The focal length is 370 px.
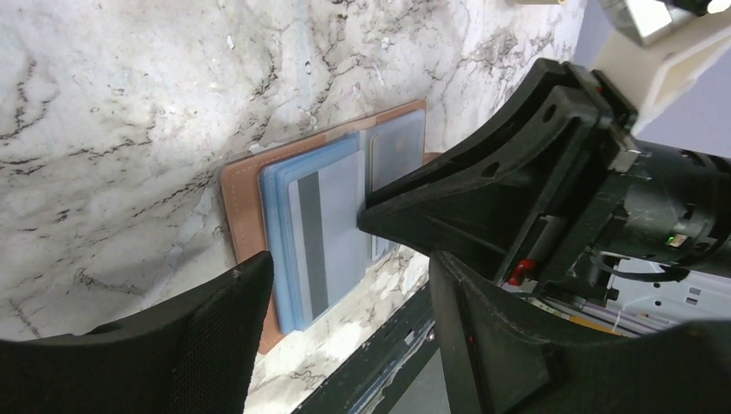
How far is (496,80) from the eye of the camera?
360 mm

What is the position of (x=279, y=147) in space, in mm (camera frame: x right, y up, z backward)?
(-40, 29, -169)

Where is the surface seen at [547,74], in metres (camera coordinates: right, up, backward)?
(0.080, 0.061, -0.165)

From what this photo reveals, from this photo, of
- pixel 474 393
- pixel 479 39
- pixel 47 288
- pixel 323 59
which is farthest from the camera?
pixel 479 39

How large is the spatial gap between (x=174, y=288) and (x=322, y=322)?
0.366ft

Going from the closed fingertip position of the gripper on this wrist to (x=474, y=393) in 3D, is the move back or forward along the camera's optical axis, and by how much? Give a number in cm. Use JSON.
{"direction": "back", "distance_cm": 5.9}

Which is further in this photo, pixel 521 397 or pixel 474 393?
pixel 474 393

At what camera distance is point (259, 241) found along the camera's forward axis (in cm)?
16.8

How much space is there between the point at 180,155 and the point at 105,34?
0.042m

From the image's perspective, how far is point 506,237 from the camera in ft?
0.592

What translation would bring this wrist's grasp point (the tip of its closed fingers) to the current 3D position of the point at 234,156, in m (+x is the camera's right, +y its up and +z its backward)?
(-0.048, 0.041, -0.003)

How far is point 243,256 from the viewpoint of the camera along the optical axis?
164 mm

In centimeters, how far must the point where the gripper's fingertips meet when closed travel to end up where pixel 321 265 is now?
5.3

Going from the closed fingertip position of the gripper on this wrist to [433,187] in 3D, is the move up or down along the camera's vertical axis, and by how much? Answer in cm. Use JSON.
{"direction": "up", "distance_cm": 3.0}

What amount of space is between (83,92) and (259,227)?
0.262 ft

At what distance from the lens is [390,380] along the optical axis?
0.357 meters

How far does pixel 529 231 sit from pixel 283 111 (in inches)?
4.86

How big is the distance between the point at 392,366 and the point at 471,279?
0.276m

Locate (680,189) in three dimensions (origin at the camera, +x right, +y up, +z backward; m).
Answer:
(0.133, 0.010, -0.158)

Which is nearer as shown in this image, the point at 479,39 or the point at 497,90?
the point at 479,39

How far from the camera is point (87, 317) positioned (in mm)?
125

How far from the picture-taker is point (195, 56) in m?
0.128

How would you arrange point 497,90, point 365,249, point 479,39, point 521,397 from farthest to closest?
point 497,90 → point 479,39 → point 365,249 → point 521,397

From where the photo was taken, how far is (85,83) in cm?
10.6

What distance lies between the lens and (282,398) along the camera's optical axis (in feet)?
0.750

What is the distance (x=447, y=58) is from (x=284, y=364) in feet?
0.767

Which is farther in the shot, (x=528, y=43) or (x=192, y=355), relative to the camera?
(x=528, y=43)
